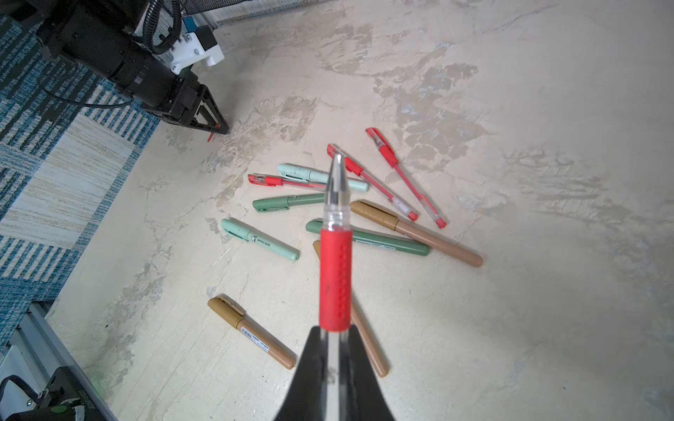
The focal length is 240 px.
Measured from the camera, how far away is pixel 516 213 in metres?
0.218

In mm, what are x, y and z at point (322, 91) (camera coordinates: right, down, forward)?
(-17, -172, 377)

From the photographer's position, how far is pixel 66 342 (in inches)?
15.64

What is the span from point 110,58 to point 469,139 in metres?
0.423

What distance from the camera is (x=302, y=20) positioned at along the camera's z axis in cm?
47.4

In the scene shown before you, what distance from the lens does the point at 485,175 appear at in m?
0.240

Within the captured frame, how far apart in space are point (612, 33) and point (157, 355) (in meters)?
0.629

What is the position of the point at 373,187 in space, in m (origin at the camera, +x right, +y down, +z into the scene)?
(0.048, -0.022, 0.283)

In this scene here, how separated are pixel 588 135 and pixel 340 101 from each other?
0.901ft

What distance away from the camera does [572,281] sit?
0.614ft

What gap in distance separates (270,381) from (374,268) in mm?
154

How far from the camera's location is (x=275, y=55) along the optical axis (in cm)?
46.5

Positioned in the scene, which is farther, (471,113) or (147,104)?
(147,104)

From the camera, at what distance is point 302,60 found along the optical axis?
42.7 cm

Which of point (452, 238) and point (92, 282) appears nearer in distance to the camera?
point (452, 238)

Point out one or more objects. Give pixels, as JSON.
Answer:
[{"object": "uncapped red pen", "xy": [336, 278]}]

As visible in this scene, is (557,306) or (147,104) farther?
(147,104)

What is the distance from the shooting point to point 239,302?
11.67 inches
